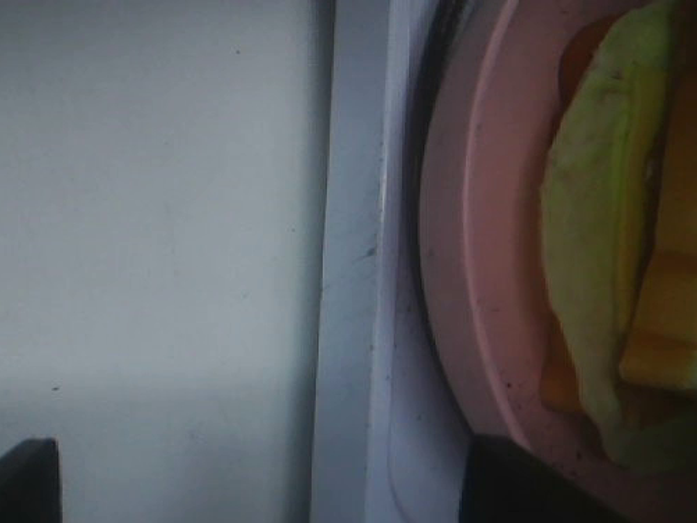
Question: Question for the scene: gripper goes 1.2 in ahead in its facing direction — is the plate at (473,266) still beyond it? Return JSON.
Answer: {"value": true}

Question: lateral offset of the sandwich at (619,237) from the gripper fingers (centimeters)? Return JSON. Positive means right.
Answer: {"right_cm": 11.3}

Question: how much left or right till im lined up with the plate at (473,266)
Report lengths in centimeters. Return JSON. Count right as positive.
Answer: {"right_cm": 5.3}

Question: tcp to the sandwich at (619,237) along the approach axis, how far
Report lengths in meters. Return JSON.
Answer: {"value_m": 0.108}

